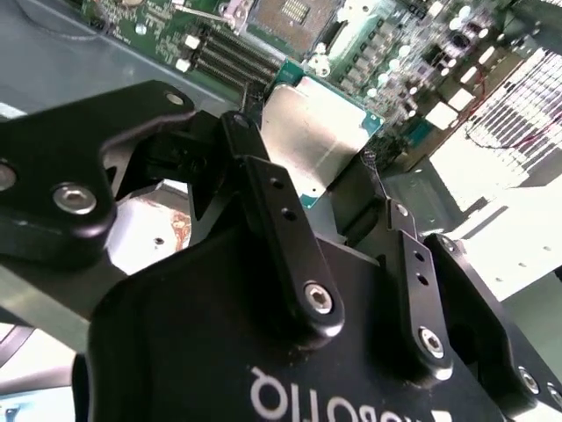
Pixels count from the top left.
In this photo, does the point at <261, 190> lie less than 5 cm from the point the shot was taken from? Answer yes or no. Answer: No
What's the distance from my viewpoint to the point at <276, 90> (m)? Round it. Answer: 0.14
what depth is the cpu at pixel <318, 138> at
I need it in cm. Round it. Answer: 15
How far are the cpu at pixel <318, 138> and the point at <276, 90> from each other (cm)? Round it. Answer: 3
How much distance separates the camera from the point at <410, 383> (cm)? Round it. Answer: 7
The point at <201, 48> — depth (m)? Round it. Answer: 0.28
